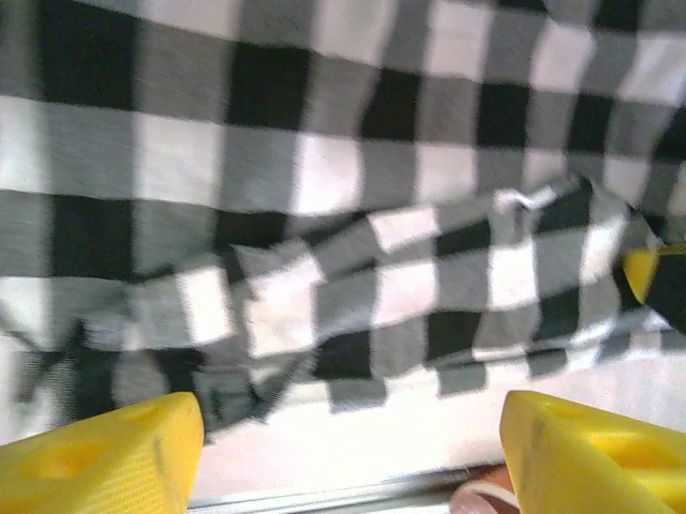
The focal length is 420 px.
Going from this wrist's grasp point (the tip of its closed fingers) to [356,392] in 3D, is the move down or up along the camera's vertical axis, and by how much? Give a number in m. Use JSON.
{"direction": "down", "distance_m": 0.054}

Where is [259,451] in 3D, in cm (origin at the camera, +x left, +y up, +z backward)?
(5.3, -12.4, -26.6)

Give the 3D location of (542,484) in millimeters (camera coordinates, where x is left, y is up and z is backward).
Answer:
(-36, -42, -76)

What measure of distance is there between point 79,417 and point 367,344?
0.161m

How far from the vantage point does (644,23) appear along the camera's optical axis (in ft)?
0.908

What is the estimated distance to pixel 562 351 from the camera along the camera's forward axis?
1.039 ft

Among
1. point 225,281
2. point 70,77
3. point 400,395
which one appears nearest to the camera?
point 70,77

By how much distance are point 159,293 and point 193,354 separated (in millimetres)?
39

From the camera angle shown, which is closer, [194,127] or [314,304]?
[194,127]

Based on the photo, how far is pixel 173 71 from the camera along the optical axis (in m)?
0.191

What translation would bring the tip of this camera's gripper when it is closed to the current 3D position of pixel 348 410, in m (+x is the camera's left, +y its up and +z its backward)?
(-0.002, -0.067, -0.184)

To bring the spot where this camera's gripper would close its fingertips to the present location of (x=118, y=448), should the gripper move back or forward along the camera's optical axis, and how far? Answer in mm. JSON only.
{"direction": "back", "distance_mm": 26}

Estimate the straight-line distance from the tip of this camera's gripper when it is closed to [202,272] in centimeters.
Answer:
14.1

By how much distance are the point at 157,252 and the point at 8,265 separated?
0.064m

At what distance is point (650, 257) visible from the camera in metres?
0.281

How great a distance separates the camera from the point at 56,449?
7.0 centimetres

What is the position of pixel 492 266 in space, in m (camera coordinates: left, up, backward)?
(-0.100, -0.007, -0.283)

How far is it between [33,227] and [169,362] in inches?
3.57

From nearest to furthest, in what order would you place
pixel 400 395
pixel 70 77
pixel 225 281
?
pixel 70 77 → pixel 225 281 → pixel 400 395

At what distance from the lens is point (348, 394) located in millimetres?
273

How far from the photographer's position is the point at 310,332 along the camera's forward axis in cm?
25.2

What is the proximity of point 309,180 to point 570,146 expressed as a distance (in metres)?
0.186

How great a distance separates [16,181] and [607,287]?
1.179 ft

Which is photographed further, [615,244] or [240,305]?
[615,244]

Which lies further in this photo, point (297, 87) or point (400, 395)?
point (400, 395)

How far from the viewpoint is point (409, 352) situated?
28.0 centimetres

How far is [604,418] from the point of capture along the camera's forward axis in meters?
0.075
